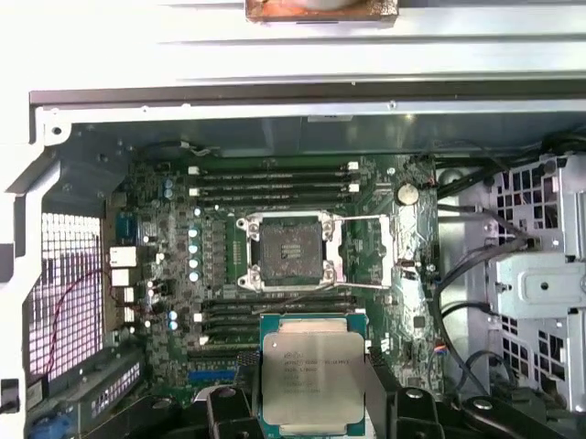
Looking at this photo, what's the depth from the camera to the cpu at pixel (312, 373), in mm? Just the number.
151
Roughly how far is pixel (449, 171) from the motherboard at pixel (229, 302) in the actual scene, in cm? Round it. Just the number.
26
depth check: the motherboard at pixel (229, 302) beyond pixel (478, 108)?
Yes
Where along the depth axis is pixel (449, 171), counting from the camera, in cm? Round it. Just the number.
37
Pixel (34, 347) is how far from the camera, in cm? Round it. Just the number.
22
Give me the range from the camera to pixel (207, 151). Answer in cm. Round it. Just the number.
33
